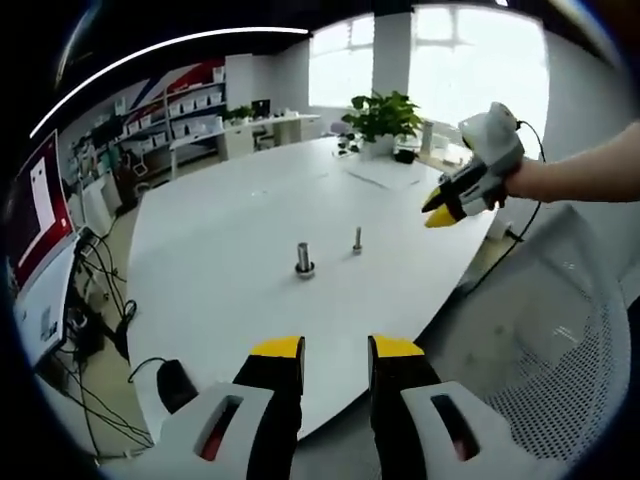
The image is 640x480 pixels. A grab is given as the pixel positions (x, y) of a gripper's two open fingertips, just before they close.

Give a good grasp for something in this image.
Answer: [[292, 258], [315, 261]]

